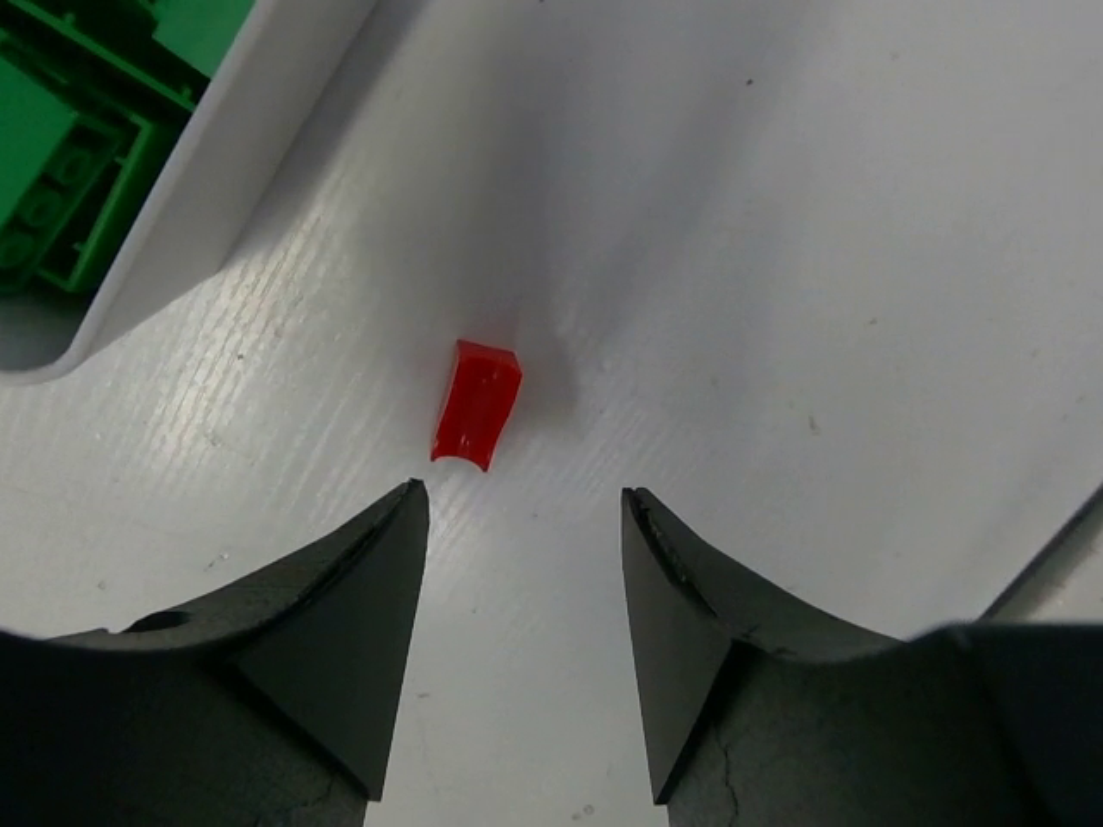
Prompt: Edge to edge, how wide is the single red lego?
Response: 1.7 cm

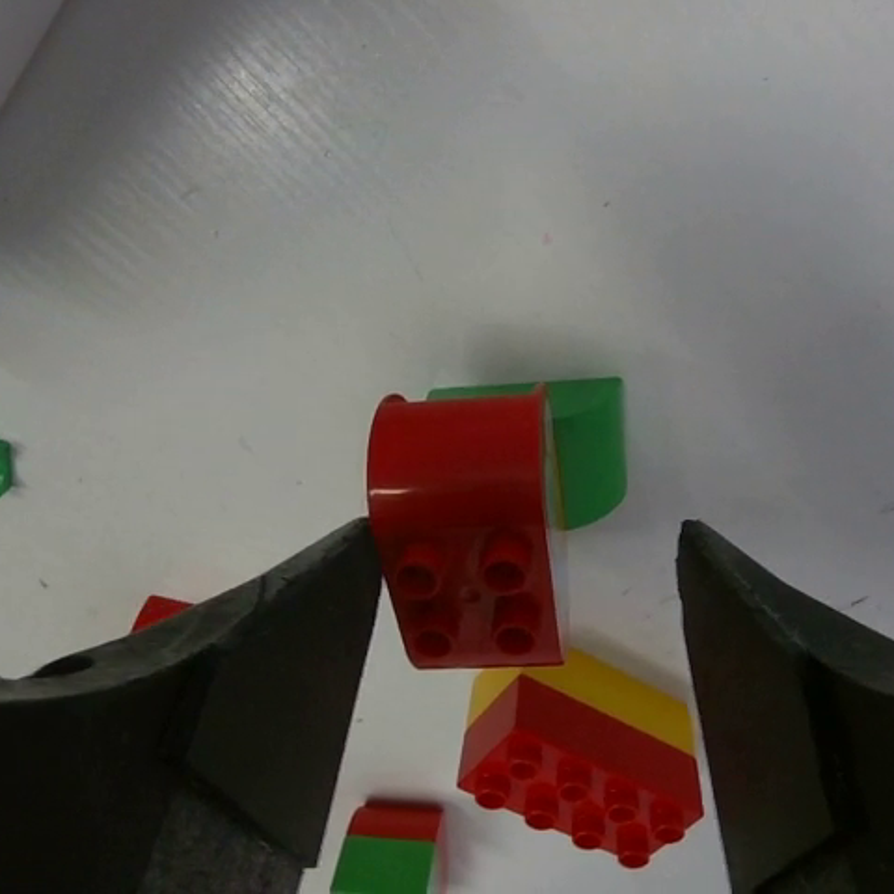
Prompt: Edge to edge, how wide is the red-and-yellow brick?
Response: 4.8 cm

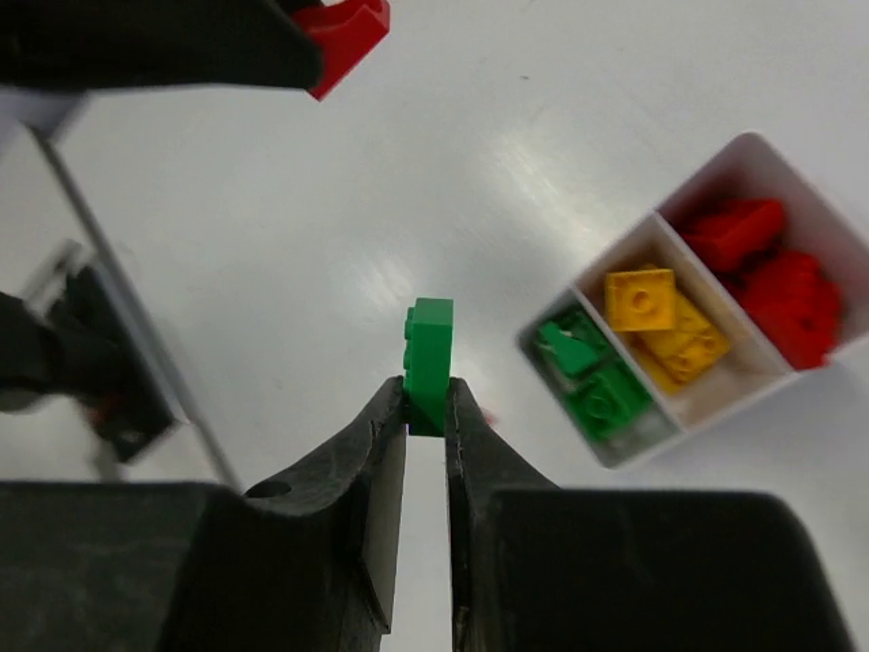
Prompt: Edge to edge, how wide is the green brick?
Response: 1.2 cm

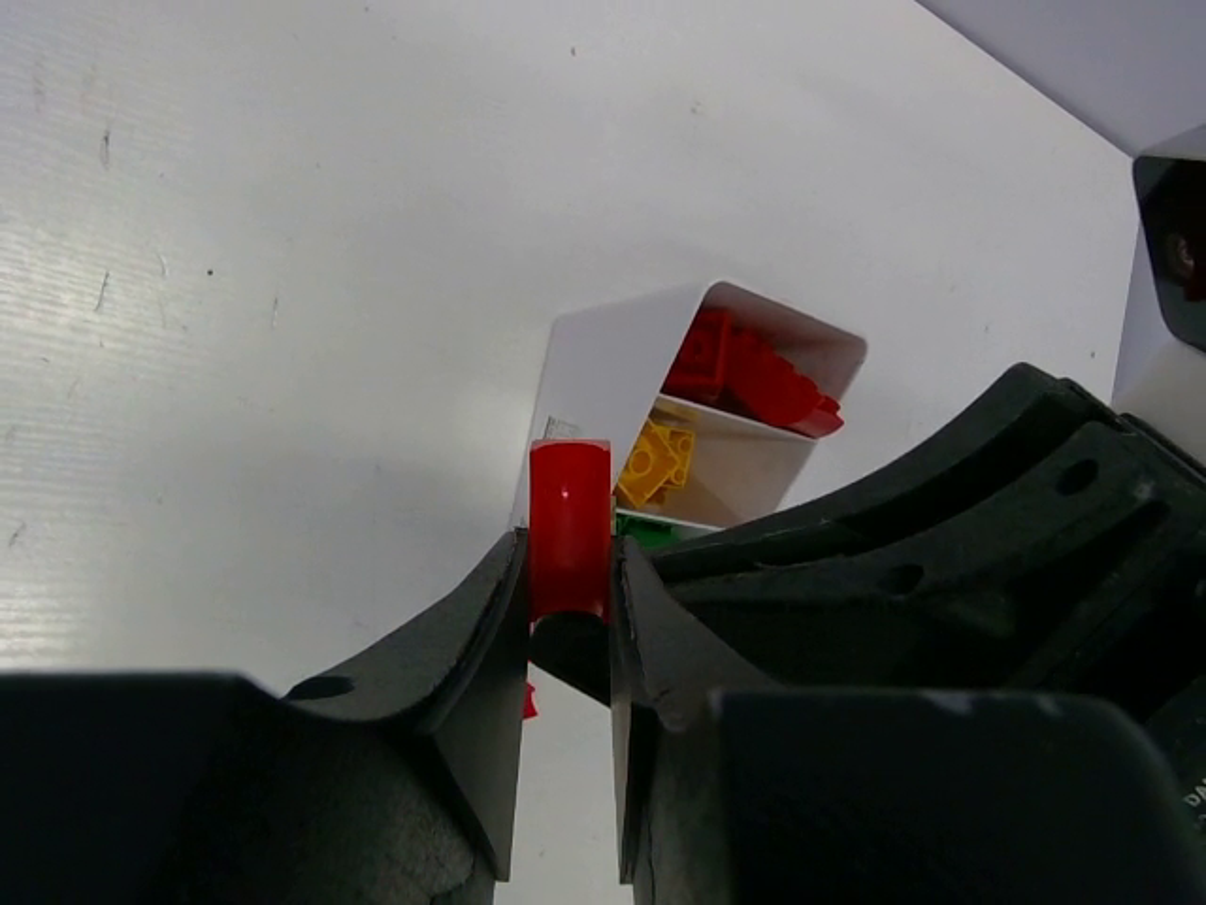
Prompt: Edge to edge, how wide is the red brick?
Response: 1.6 cm

